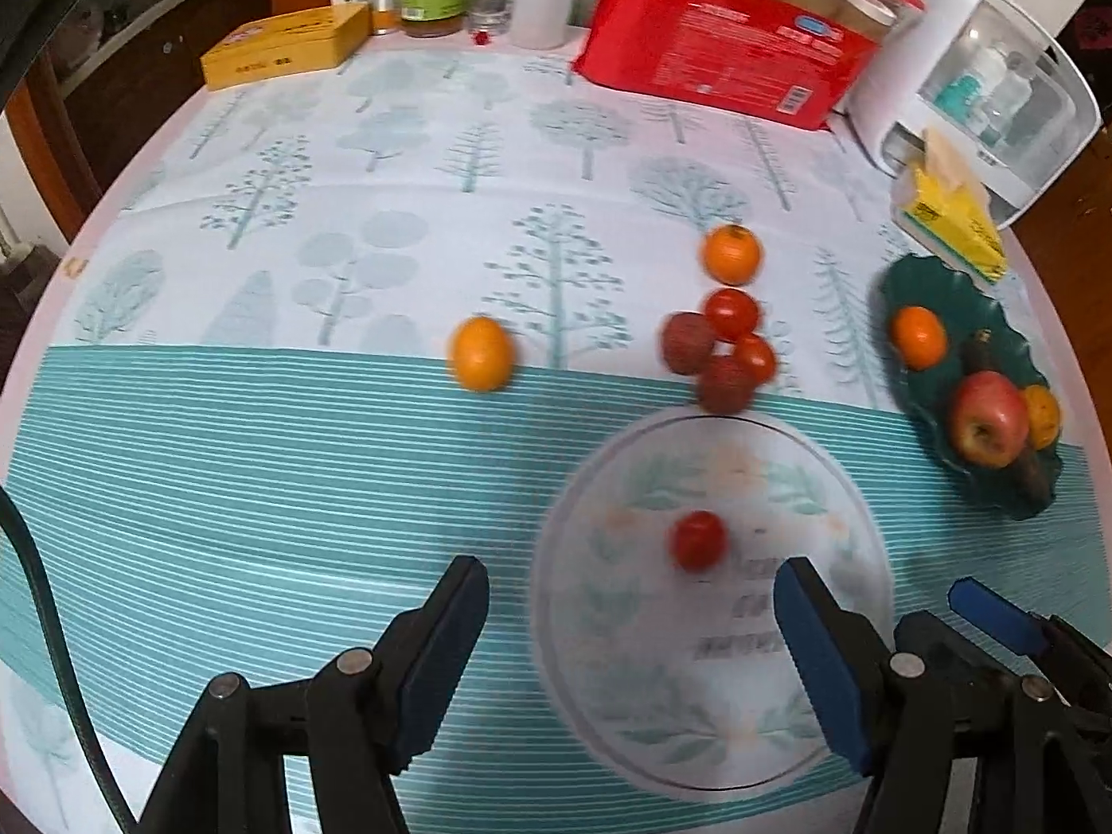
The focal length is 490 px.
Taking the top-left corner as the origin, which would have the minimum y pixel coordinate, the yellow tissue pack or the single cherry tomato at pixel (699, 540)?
The yellow tissue pack.
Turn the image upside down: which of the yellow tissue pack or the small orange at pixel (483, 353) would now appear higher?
The small orange.
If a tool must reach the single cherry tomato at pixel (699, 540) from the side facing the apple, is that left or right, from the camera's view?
Right.
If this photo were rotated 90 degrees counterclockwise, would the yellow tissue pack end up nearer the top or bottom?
Top.
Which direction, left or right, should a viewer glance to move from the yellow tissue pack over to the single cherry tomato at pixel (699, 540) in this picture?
Left.
